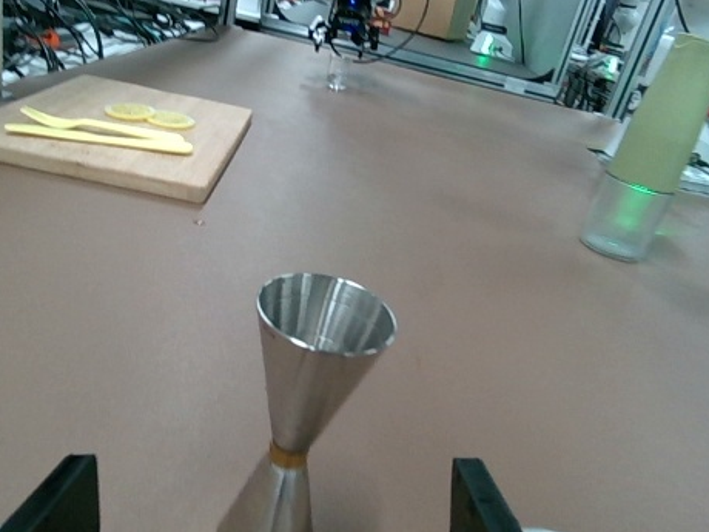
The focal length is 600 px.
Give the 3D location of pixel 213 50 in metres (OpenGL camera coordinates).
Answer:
(-0.316, 0.483, -1.298)

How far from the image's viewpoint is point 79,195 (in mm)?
491

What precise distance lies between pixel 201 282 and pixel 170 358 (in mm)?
90

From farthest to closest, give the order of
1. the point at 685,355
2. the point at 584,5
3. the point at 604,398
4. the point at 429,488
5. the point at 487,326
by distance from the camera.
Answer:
the point at 584,5, the point at 685,355, the point at 487,326, the point at 604,398, the point at 429,488

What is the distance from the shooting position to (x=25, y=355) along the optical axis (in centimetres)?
30.8

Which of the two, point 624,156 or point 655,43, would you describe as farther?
point 655,43

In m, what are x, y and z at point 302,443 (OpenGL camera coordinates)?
(-0.019, -0.064, -0.216)

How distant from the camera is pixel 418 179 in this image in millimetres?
768

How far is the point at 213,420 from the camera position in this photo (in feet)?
0.992

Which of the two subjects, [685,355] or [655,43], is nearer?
[685,355]

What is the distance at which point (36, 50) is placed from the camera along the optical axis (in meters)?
0.852

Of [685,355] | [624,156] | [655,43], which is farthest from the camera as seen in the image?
[655,43]

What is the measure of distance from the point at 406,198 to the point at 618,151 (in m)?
0.233

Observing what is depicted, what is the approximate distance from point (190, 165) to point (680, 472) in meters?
0.458

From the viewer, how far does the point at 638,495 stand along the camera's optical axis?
1.097 ft

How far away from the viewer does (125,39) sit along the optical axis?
119.7cm

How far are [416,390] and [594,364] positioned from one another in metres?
0.160

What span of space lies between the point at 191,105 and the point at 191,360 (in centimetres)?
51.7

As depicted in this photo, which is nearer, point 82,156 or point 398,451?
point 398,451

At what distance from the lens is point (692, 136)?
610 mm

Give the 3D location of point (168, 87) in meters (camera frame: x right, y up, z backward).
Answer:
(-0.288, 0.277, -0.896)

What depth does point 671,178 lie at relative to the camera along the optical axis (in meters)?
0.629

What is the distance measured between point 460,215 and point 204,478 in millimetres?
476
